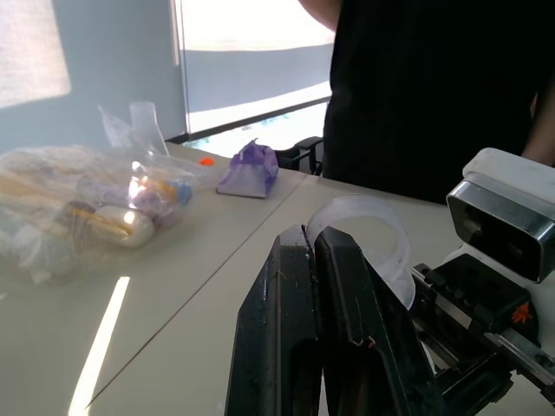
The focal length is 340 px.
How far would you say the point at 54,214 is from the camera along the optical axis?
416 millimetres

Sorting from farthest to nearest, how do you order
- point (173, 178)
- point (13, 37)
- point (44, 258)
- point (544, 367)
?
point (13, 37) → point (173, 178) → point (44, 258) → point (544, 367)

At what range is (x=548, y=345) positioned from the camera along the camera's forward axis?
0.516 ft

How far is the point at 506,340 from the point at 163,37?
1.026 metres

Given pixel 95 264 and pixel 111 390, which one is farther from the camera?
pixel 95 264

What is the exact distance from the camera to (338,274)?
0.228 feet

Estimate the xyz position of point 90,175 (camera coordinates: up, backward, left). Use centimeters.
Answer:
(4.9, -48.9, 26.9)

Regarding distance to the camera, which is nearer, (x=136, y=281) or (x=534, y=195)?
(x=534, y=195)

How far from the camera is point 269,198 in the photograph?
0.636 meters

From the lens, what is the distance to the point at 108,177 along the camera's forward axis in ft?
1.622

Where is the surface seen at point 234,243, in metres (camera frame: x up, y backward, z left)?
(-0.051, -0.504, 0.062)

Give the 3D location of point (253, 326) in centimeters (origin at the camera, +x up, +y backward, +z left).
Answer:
(-2.2, -6.3, 0.4)

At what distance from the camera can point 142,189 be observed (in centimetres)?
48.7

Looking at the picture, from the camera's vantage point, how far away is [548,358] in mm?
133

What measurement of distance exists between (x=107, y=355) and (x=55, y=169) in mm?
309

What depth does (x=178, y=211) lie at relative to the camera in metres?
0.521

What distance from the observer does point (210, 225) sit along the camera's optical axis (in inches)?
21.35

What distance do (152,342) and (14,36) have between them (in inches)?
25.99

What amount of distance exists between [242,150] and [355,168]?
0.844 ft

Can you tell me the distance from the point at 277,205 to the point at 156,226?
21.5 centimetres

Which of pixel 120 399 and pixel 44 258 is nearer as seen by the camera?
pixel 120 399

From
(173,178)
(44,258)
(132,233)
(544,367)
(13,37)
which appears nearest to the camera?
(544,367)

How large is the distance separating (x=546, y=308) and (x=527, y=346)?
30 mm
